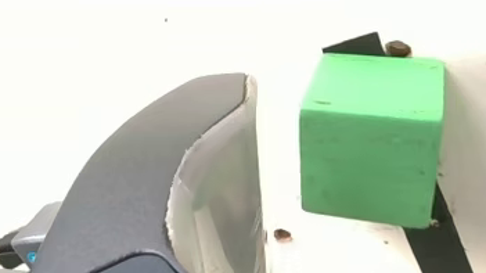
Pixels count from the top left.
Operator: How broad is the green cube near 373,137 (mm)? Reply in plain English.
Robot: The width of the green cube near 373,137 is 40 mm.
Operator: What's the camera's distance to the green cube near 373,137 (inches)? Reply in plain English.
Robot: The green cube near 373,137 appears at a camera distance of 6.1 in.
